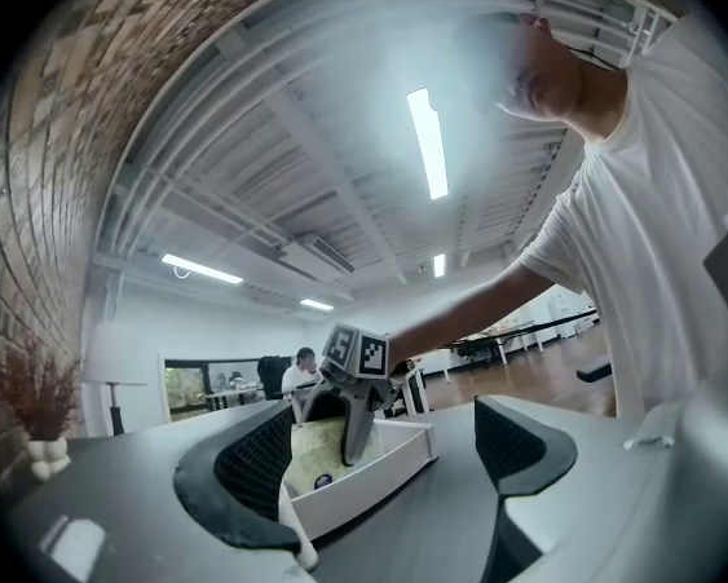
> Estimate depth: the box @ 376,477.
0.2 m.
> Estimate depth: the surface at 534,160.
1.9 m.
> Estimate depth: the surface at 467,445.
0.3 m.
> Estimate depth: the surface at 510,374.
2.8 m.
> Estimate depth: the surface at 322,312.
5.5 m.
